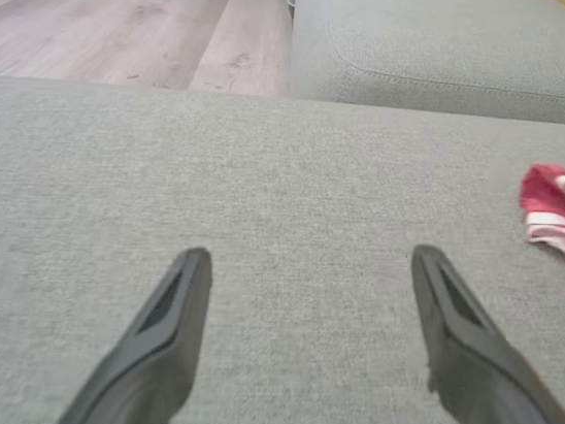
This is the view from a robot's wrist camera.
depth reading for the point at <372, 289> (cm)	20.0
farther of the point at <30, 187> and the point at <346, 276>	point at <30, 187>
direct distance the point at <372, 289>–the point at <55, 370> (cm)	11.6
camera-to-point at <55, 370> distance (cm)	16.1
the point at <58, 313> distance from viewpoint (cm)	17.9
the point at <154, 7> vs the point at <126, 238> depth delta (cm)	169.6
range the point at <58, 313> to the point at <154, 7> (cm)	194.7
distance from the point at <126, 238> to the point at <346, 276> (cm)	9.3
